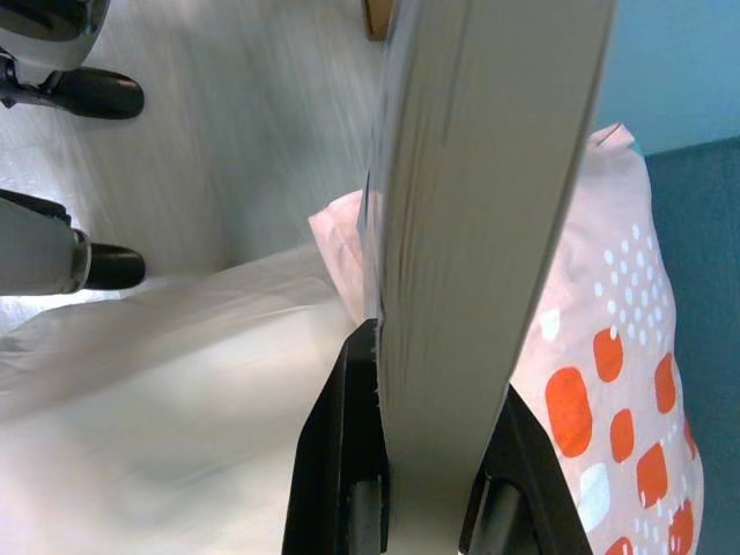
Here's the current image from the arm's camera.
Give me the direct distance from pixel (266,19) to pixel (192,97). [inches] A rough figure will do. 7 inches
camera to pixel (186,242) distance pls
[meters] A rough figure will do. 0.73 meters
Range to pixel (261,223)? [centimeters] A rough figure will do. 77 centimeters
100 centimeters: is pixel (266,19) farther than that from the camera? No
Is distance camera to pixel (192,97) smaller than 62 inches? Yes
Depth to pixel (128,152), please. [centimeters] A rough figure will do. 69 centimeters
